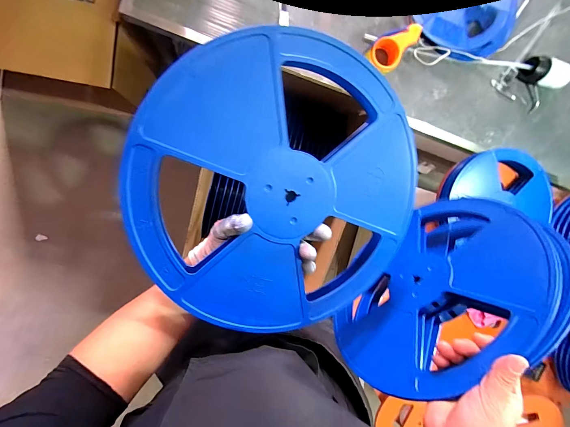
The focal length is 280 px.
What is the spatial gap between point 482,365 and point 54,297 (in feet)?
4.700

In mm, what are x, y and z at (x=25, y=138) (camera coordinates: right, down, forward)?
(-952, -275, 1033)

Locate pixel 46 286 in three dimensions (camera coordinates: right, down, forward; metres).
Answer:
(-0.954, 0.293, 1.124)

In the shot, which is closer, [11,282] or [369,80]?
[369,80]

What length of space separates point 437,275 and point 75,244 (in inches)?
52.10

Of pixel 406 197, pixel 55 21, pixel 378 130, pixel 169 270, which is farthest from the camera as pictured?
pixel 55 21

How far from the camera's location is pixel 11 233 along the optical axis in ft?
3.484

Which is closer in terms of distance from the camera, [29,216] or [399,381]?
[399,381]

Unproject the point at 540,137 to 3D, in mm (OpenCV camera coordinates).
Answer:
(797, -236, 876)

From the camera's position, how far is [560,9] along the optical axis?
85.3 cm

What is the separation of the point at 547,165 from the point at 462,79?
0.393 m

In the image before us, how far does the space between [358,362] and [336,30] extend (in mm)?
817

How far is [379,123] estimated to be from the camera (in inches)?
12.54

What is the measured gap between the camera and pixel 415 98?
835 mm

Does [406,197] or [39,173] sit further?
[39,173]

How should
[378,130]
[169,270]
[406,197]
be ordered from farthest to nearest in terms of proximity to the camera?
[406,197] > [378,130] > [169,270]

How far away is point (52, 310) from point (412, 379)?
137.2 centimetres

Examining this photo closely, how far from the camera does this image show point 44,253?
110.8 cm

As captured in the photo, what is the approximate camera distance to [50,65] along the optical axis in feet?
2.682

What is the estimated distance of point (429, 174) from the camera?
124.5 cm

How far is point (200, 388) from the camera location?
0.715 ft

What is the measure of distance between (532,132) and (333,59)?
36.64 inches

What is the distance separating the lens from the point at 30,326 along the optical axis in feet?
3.634
